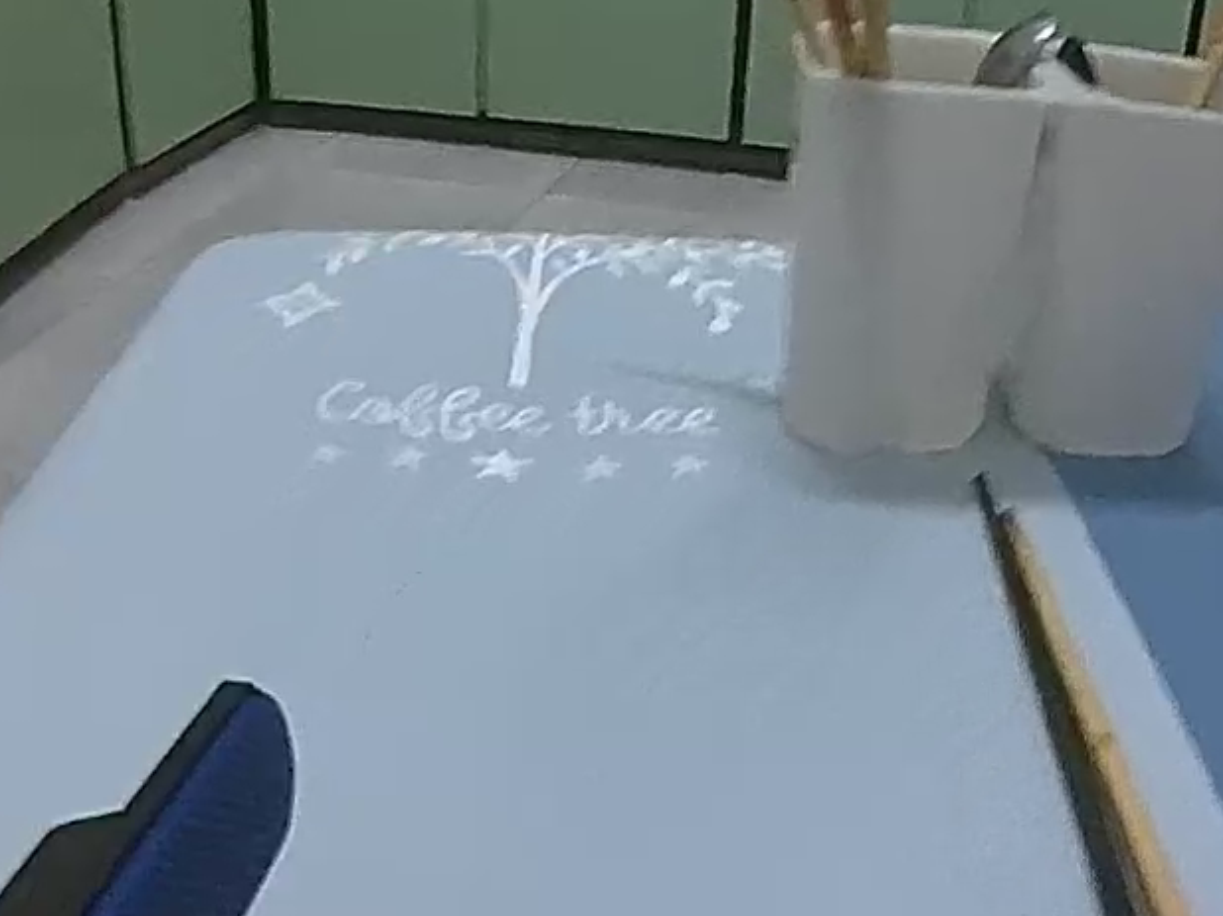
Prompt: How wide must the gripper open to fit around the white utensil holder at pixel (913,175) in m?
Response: About 0.070 m.

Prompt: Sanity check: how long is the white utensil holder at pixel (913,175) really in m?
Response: About 0.139 m.

